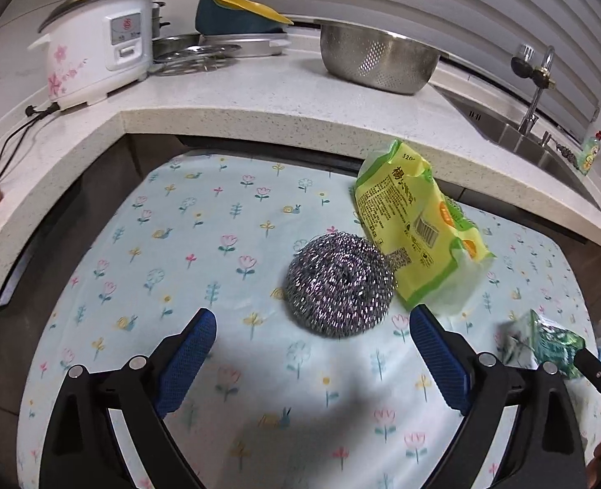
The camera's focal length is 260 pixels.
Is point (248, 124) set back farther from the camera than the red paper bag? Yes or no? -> There isn't a red paper bag in this view.
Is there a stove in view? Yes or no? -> no
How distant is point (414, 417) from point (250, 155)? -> 327 mm
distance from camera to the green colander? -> I can't find the green colander in this picture.
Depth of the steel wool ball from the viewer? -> 166 mm
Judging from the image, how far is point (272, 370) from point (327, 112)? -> 267 mm
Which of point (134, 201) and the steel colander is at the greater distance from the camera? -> the steel colander
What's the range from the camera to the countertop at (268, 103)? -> 271 mm
